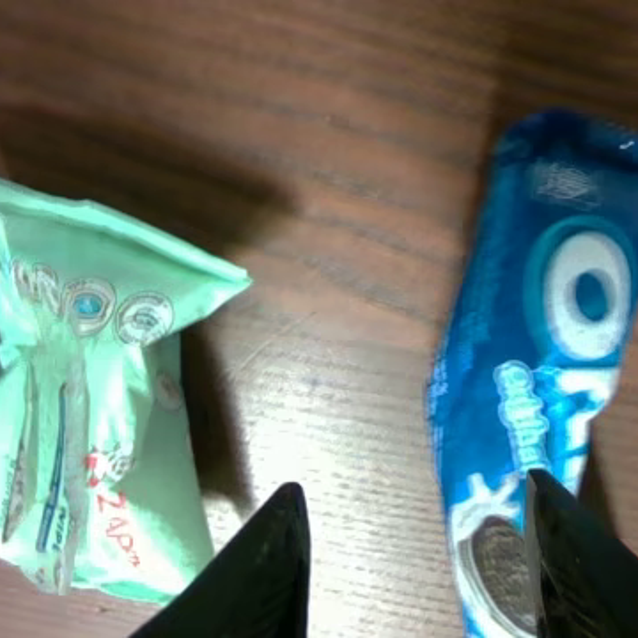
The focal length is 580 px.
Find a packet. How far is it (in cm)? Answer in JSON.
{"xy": [592, 183], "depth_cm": 13.7}
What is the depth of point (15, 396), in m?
0.161
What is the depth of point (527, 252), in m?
0.137
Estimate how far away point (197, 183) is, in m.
0.173
